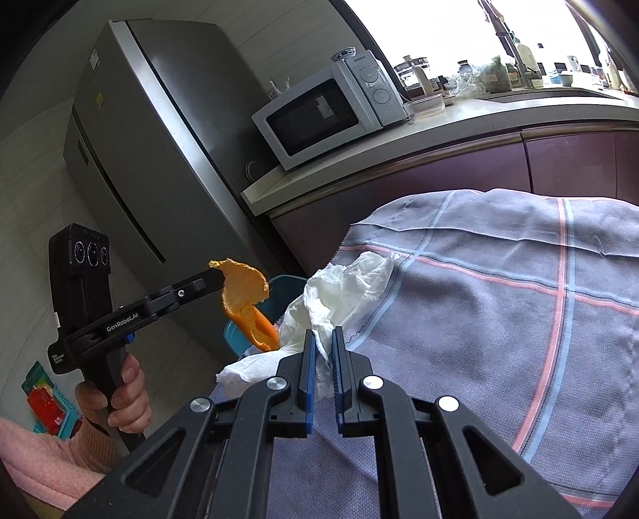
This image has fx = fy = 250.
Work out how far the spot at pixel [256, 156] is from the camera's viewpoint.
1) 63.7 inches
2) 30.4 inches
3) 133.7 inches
2
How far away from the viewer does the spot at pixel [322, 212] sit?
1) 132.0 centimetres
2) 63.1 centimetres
2
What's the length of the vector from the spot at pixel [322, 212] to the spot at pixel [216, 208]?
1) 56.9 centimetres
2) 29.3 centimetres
2
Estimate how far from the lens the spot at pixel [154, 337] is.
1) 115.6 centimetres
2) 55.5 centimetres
1
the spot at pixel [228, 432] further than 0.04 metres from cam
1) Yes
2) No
1
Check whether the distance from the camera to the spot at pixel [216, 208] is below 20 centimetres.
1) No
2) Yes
1
